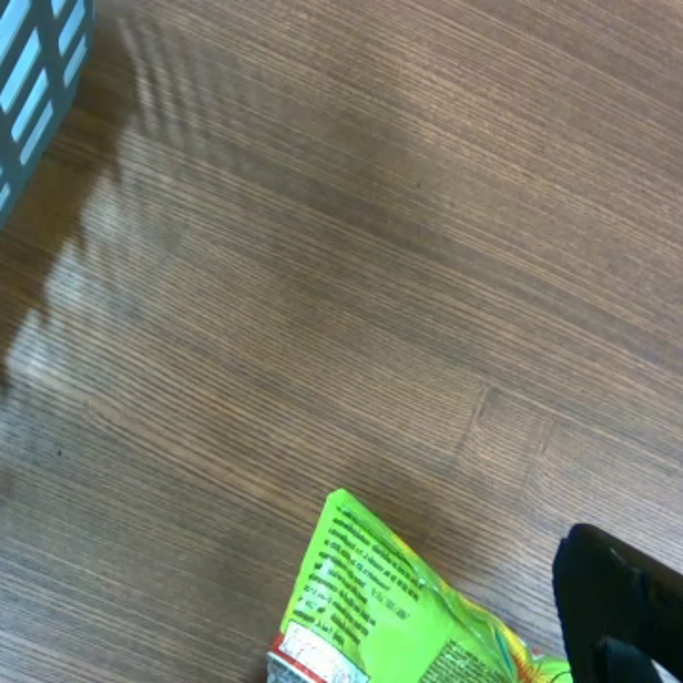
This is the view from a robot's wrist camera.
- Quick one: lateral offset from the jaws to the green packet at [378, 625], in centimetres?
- 5.2 cm right.
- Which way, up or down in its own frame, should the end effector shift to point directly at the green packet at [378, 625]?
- You'd move down.
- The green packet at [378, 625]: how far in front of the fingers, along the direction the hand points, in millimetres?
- Around 104 mm forward.
